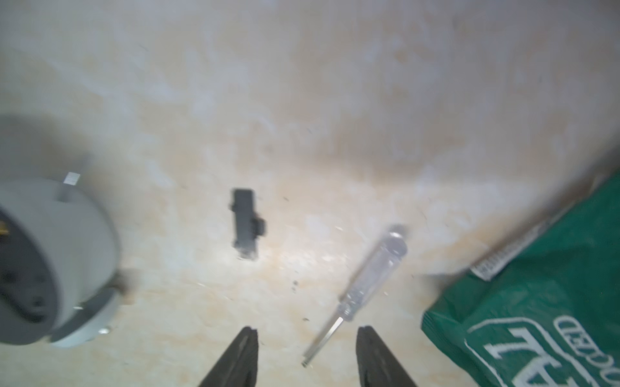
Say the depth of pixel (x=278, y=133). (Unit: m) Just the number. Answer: 0.150
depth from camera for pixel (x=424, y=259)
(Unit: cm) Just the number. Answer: 16.3
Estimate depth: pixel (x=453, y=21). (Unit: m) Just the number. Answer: 0.120
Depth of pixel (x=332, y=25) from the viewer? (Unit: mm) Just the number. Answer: 128
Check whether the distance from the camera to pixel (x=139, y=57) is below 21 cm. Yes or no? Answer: Yes
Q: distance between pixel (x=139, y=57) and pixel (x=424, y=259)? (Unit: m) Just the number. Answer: 0.241
